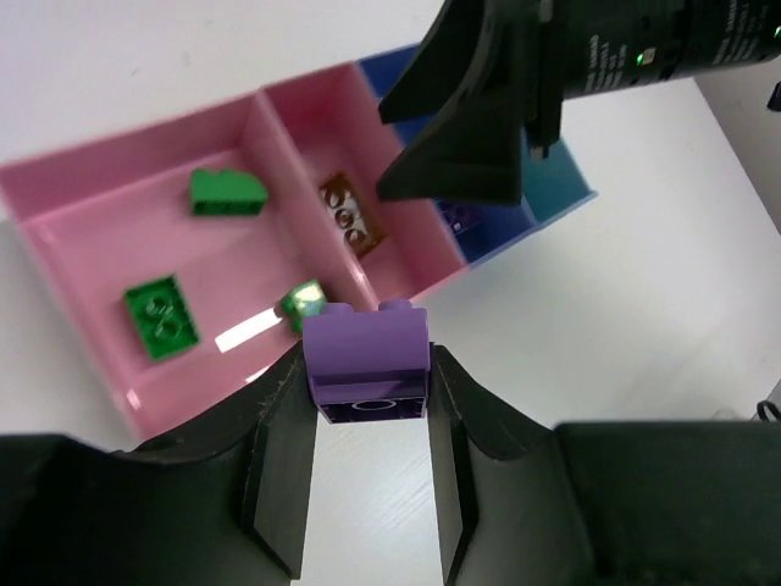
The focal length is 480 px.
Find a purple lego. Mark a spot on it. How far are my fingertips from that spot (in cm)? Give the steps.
Where the fingertips would meet: at (373, 353), depth ≈ 14.9 cm
Purple lego: at (367, 359), depth ≈ 12.1 cm
Ahead = object depth - fingertip depth = 12.1 - 14.9 = -2.8 cm
Right of the fingertips ≈ 0.0 cm
Down from the fingertips ≈ -0.2 cm
Distance = √(ahead² + right² + down²) = √((-2.8)² + 0.0² + (-0.2)²) = 2.8 cm
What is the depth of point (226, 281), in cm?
33.2
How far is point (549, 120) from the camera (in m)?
0.236
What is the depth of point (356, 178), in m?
0.388
